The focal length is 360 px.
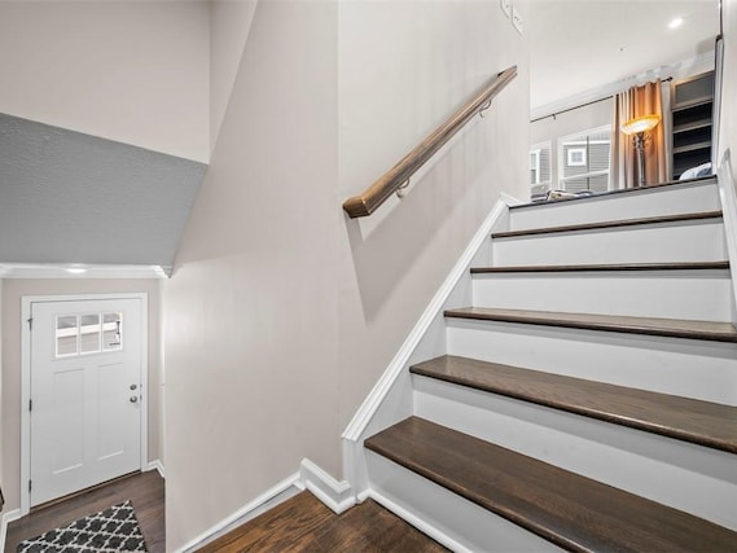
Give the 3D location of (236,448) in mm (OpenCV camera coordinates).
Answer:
(-596, 777, 1606)

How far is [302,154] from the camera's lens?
1.20 m

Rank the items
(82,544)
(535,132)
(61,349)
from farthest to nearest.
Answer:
(535,132) > (61,349) > (82,544)

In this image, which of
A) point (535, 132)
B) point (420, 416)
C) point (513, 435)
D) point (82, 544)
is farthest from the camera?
point (535, 132)

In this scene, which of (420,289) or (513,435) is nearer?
(513,435)

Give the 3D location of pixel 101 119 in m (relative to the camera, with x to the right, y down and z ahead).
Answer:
(-1.16, -0.68, 1.53)

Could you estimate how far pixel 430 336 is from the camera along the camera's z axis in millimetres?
1356

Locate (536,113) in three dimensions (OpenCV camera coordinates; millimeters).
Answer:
(2448, -2375, 5278)

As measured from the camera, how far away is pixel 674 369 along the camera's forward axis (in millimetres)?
980

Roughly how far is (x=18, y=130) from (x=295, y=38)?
115 centimetres

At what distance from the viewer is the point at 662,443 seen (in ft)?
2.68

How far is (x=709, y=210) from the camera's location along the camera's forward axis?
143 centimetres

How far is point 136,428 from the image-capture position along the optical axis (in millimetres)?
4568

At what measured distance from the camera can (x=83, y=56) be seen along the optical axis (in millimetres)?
1481

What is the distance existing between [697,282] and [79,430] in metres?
5.61

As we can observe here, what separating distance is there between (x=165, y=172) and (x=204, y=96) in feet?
1.47

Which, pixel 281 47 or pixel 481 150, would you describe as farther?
pixel 481 150

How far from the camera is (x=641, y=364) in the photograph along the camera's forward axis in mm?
1029

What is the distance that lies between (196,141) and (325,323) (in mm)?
1355

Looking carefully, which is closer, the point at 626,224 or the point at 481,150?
the point at 626,224

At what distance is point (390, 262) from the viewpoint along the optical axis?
124cm

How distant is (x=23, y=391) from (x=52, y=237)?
2975mm

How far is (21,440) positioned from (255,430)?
414 cm
